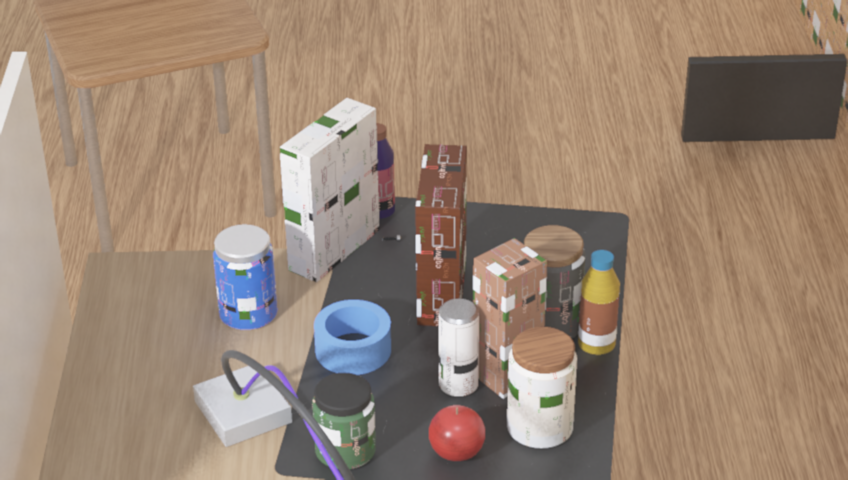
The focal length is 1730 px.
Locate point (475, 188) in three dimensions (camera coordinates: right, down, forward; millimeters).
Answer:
(121, -121, 4039)

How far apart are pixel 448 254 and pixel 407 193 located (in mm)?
1651

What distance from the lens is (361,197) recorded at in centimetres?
256.8

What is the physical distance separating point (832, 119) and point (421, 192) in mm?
2059

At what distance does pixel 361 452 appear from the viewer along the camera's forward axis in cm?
221.0

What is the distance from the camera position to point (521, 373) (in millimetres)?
2187

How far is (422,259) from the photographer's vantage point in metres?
2.390

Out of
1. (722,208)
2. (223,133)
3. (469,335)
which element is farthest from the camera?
(223,133)

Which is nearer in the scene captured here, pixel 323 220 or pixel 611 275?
pixel 611 275

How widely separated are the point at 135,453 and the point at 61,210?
5.977 feet

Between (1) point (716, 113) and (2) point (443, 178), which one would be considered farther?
(1) point (716, 113)

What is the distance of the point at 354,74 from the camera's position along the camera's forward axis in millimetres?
4461

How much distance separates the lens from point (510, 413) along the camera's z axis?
2249 mm

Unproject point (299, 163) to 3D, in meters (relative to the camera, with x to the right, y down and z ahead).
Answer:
(-0.175, -0.108, 2.429)

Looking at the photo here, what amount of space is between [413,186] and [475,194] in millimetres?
149

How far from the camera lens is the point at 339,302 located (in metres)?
2.428

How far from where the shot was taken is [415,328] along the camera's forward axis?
245.5cm

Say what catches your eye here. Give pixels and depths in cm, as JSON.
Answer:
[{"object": "box", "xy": [440, 229], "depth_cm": 235.7}]
